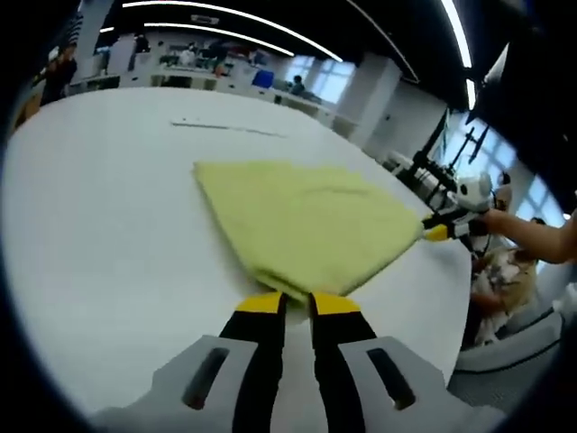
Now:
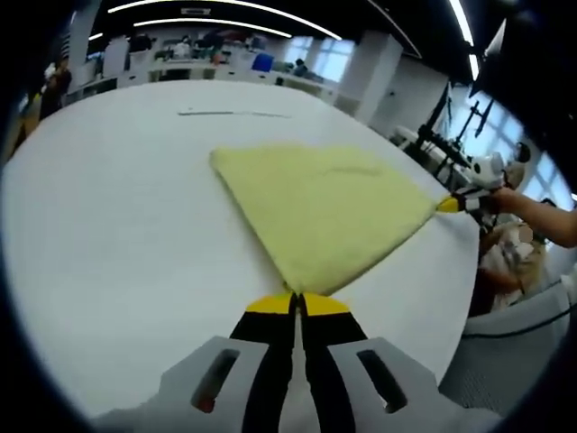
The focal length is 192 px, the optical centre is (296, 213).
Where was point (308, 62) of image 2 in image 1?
[308, 82]
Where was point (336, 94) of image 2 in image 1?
[333, 116]
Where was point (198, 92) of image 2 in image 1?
[195, 103]
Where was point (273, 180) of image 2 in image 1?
[259, 204]
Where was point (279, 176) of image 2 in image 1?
[266, 200]
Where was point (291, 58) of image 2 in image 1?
[291, 77]
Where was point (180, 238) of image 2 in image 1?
[155, 260]
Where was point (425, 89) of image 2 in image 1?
[423, 115]
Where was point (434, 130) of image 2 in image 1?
[429, 157]
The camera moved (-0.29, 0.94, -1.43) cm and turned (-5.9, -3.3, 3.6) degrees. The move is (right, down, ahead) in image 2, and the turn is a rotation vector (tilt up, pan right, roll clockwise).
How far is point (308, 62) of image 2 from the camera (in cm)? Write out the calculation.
Same point in image 1: (308, 82)
Lens distortion: too large to triangulate
Depth: about 424.2 cm
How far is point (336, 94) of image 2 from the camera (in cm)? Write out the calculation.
Same point in image 1: (333, 116)
Lens distortion: too large to triangulate
Depth: about 269.3 cm
